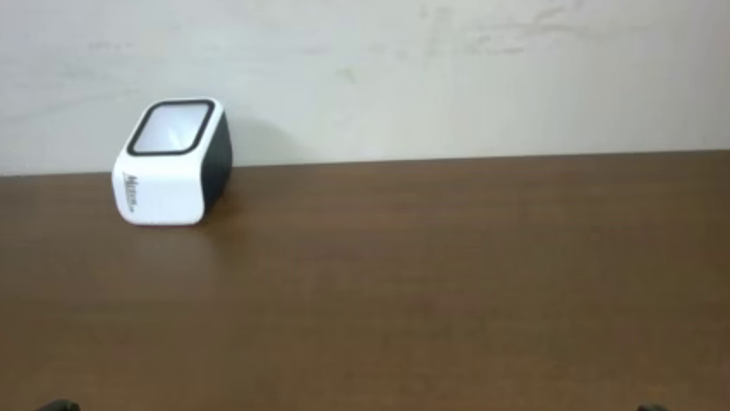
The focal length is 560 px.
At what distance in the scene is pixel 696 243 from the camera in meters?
0.441

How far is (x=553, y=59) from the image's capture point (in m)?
0.568

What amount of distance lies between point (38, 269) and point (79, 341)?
0.437 ft

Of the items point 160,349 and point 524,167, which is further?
point 524,167

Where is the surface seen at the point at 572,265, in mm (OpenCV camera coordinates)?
(159, 46, 427)

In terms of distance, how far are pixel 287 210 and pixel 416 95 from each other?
187 millimetres

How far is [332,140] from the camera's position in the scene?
0.633 metres

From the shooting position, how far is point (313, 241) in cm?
49.0

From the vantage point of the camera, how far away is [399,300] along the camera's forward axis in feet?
1.331

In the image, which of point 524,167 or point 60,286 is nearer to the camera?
point 60,286

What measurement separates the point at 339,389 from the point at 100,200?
40.7 cm

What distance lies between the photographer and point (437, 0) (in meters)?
0.553

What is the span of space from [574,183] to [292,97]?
1.007ft

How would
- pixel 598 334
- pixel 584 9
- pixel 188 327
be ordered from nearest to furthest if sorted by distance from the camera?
1. pixel 598 334
2. pixel 188 327
3. pixel 584 9

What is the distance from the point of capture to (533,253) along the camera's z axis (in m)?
0.446

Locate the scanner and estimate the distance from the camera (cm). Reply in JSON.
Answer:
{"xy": [172, 160], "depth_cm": 51.6}

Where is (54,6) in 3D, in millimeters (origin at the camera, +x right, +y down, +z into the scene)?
(-331, -212, 590)

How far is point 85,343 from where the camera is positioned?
0.388 m
